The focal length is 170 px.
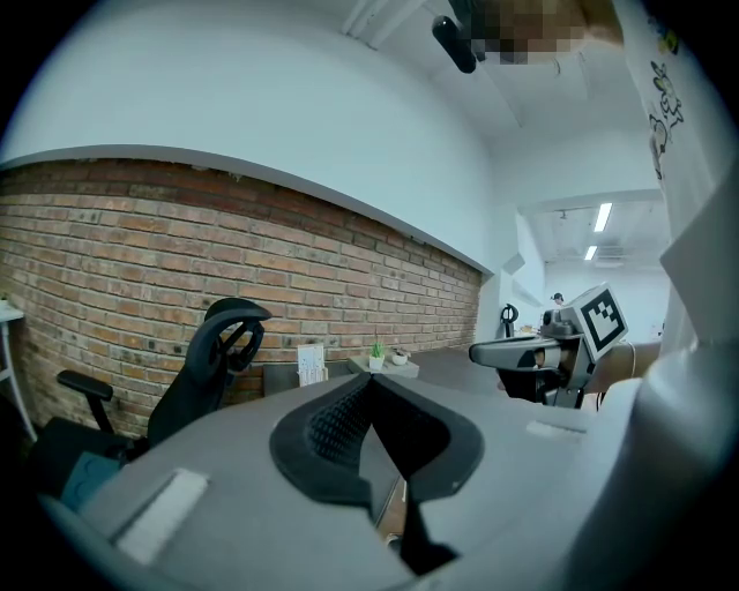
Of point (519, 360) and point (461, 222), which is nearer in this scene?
point (519, 360)

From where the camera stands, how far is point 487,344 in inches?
6.92

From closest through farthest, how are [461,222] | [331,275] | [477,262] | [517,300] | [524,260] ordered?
[331,275], [461,222], [477,262], [524,260], [517,300]

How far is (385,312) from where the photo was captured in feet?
2.876

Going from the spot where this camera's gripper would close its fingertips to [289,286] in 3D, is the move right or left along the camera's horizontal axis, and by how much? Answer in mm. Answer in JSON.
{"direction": "left", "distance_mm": 316}

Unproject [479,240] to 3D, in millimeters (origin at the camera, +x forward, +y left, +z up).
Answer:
(1185, -832, 408)

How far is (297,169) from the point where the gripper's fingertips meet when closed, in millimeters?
638

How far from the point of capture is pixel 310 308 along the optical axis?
2.188 feet

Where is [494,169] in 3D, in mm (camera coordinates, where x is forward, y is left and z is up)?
(1489, -1407, 1424)

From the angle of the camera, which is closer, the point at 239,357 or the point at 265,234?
the point at 239,357

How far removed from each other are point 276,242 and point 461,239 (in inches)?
40.73

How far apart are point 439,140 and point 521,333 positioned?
2.655 meters

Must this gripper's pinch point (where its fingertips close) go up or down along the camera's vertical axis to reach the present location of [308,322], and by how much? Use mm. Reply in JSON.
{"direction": "down", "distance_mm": 62}

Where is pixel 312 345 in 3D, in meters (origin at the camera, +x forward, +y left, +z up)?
(0.513, 0.183, -0.162)

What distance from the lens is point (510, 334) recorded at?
4.049ft

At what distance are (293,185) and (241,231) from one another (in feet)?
0.802

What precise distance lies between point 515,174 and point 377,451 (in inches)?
95.73

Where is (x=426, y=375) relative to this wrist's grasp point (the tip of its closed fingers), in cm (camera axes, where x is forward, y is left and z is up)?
(58.3, -23.0, -30.1)

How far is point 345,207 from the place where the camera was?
2.195 feet

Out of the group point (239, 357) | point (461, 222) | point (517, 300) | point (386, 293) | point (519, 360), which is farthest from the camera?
point (517, 300)

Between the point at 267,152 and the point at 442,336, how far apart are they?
136.8 centimetres

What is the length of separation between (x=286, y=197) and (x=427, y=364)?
3.233 ft

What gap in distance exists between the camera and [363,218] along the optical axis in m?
0.774

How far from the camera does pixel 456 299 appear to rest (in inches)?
49.81

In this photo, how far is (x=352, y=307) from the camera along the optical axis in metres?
0.773

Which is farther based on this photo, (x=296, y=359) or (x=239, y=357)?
(x=296, y=359)

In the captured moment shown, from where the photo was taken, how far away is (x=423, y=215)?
80.8cm
